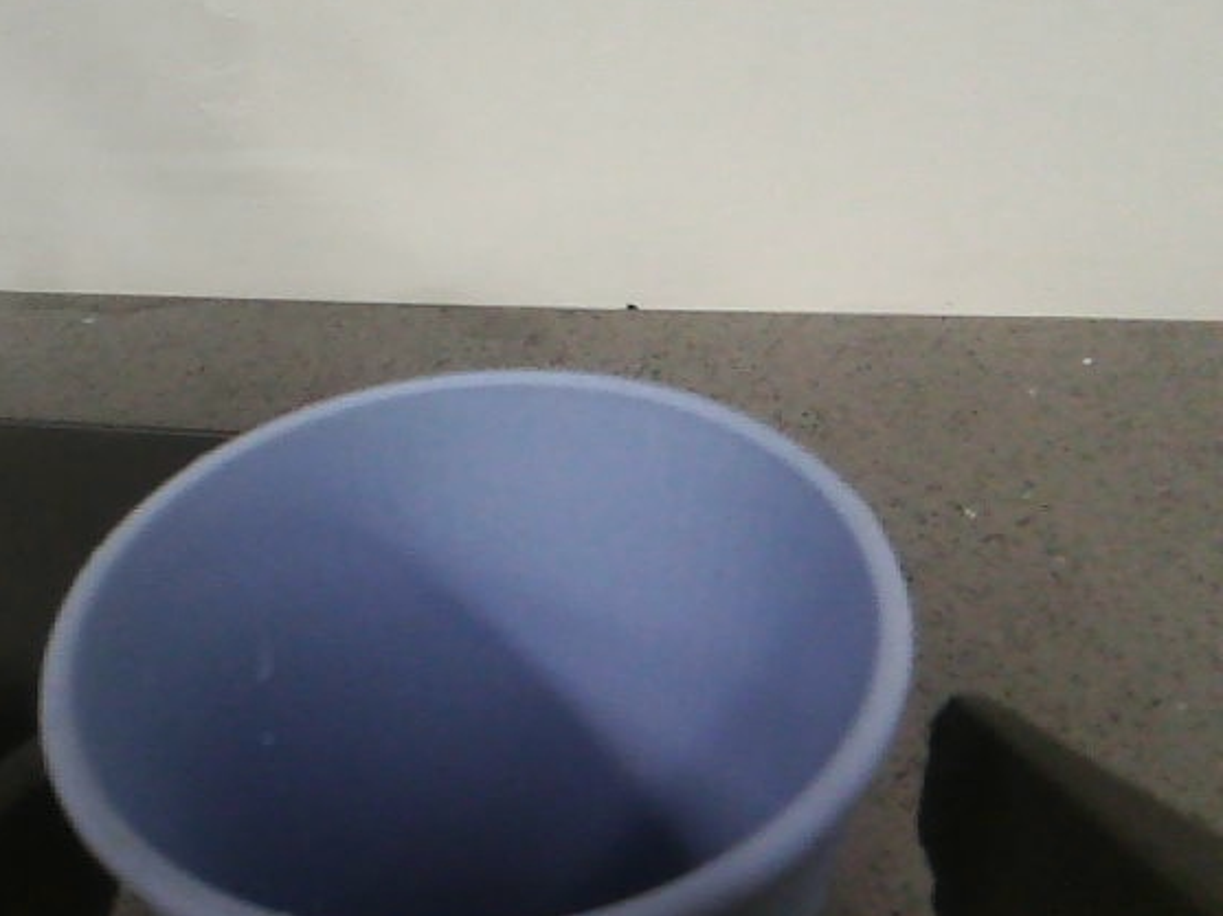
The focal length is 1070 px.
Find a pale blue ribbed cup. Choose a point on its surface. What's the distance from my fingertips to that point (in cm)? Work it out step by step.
Where the fingertips would meet: pixel (535, 785), depth ~ 11.7 cm
Pale blue ribbed cup: pixel (473, 701), depth ~ 14.8 cm
Forward = object depth - fingertip depth = 14.8 - 11.7 = 3.1 cm
Right of the fingertips ~ -0.8 cm
Down from the fingertips ~ -0.3 cm
Distance = sqrt(forward**2 + right**2 + down**2) = sqrt(3.1**2 + (-0.8)**2 + (-0.3)**2) = 3.2 cm
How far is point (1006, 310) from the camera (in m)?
0.38
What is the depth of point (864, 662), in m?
0.10
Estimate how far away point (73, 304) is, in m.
0.43
